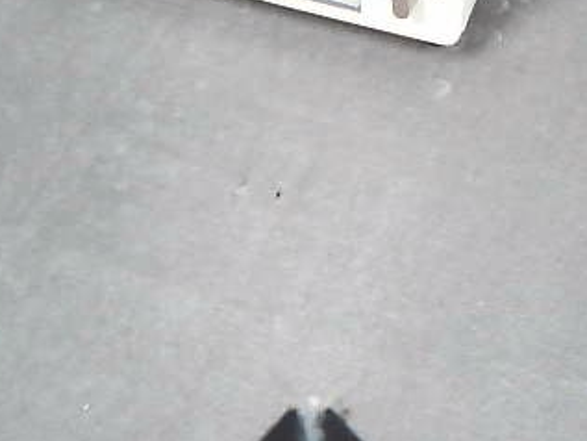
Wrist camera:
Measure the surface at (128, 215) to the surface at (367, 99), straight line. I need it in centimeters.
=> 17.1 cm
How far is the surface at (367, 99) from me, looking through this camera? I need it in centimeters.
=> 54.8 cm
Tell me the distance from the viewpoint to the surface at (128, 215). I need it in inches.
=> 20.4 in
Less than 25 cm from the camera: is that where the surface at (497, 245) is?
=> No
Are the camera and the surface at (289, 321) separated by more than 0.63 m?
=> No
